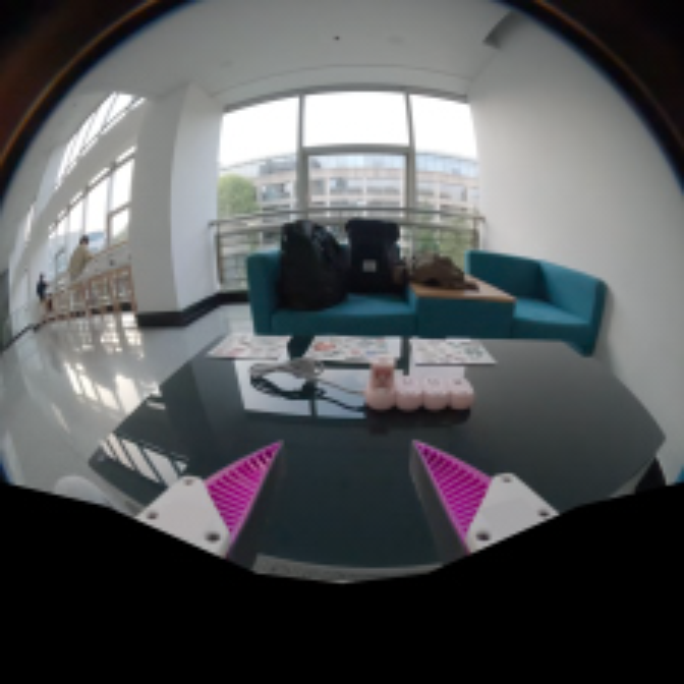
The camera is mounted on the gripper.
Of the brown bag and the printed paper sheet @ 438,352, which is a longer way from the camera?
the brown bag
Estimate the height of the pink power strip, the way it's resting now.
about 0.071 m
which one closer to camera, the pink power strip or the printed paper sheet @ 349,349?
the pink power strip
